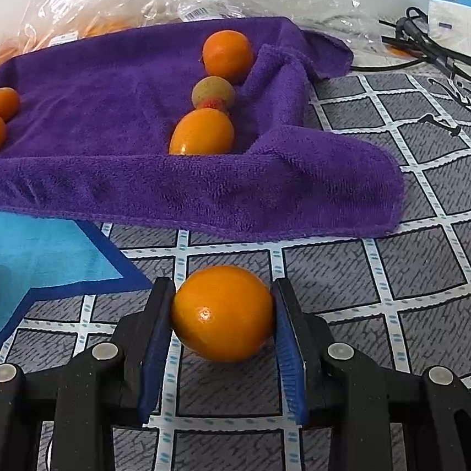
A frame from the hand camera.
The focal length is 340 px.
**Along the horizontal axis of the image, is the orange near <223, 309> left or right of the purple towel near <104, 103>?**
Right.

**Which direction, right or left, gets the yellow-green fruit near <211, 88> over to the purple towel near <104, 103>?**
Left.

**Judging by depth from the camera, is the yellow-green fruit near <211, 88> farther or closer than the orange near <223, 309>?**
Farther.

**Looking at the gripper camera image, is the orange near <223, 309> narrower than 1.9 centimetres?**
Nope.

**Which is it for the orange near <223, 309> to reach the purple towel near <104, 103>: farther from the camera, or closer to it?**
Farther.

**In the image, should the purple towel near <104, 103> move up or down to reach the orange near <223, 309>?**
Down.

